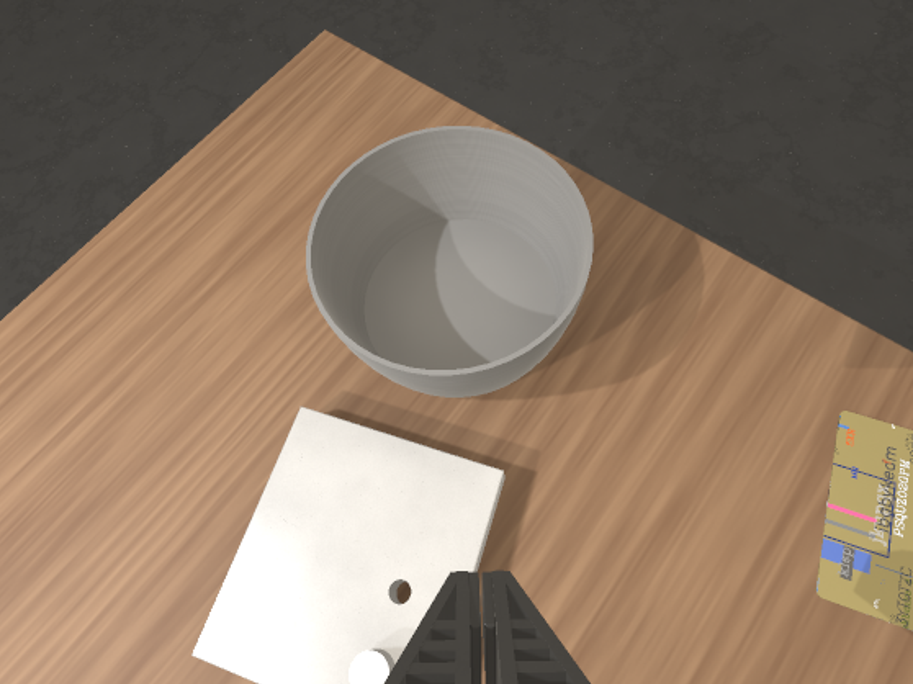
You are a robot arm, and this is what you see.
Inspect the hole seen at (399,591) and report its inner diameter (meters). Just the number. 0.010
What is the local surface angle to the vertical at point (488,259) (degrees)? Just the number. 90
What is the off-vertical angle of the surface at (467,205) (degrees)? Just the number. 15
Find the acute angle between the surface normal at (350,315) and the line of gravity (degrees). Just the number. 77
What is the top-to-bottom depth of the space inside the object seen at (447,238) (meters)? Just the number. 0.064
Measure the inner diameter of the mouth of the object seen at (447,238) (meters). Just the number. 0.123
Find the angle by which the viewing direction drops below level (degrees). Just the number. 67
